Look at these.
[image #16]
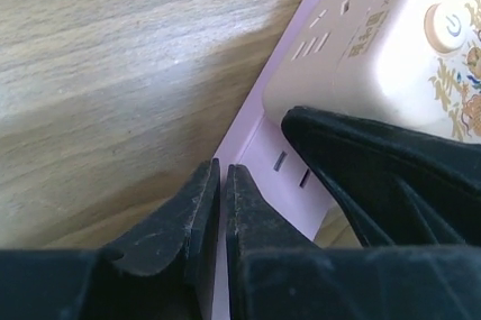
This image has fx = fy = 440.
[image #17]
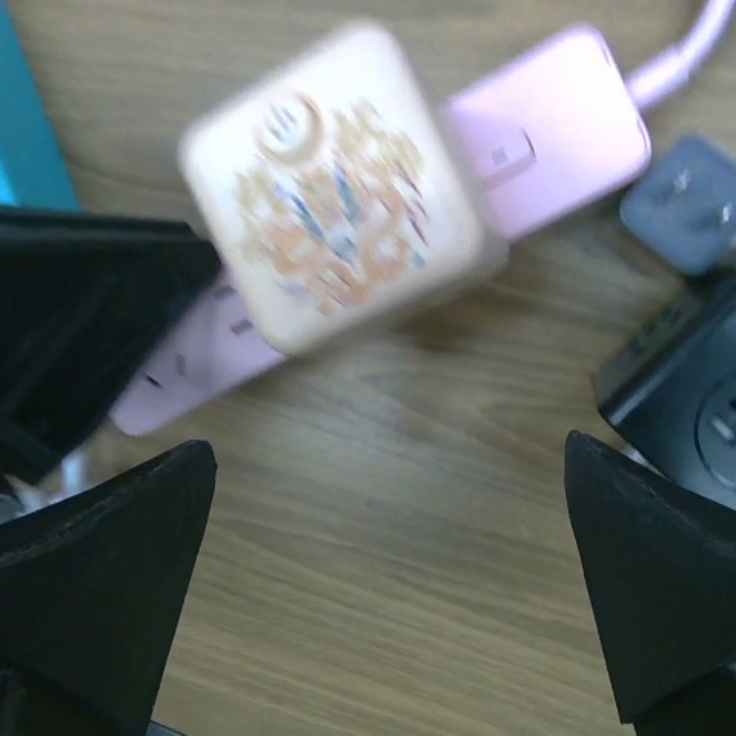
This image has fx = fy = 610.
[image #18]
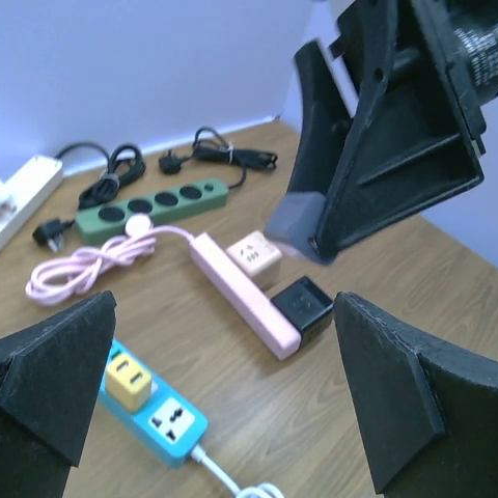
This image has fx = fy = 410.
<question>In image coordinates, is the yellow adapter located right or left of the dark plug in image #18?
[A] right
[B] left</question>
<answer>[A]</answer>
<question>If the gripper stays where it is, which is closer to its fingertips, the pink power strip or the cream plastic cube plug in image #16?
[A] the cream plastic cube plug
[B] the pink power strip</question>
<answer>[B]</answer>
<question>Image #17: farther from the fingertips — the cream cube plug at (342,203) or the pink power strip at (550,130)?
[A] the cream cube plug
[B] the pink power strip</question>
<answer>[B]</answer>
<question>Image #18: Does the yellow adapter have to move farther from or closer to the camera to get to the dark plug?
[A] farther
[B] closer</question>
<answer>[A]</answer>
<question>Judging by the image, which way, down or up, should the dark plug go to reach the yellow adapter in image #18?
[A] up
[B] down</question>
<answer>[B]</answer>
